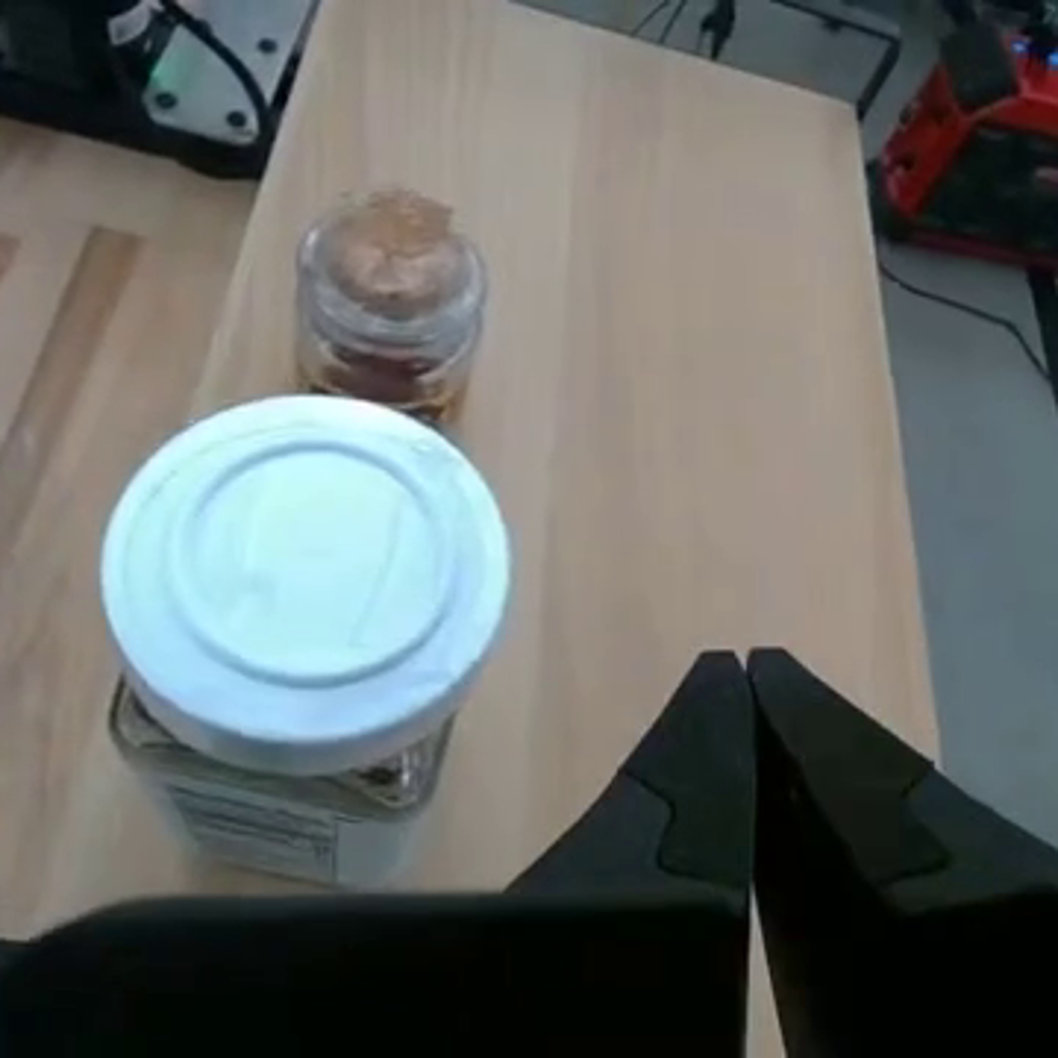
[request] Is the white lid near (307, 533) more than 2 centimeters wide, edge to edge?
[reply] yes
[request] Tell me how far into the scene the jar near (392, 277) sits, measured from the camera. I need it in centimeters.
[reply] 19.5 centimeters.
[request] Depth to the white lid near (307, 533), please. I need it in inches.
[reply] 4.4 inches from the camera.
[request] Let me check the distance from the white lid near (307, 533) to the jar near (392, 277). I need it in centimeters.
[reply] It comes to 9.7 centimeters.
